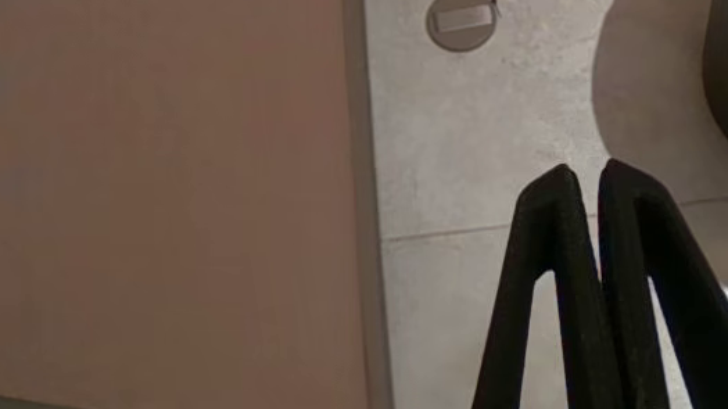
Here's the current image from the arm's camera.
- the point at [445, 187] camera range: 0.717 m
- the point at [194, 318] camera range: 0.376 m
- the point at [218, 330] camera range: 0.400 m
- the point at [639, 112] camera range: 0.697 m
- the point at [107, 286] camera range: 0.312 m
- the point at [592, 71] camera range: 0.717 m
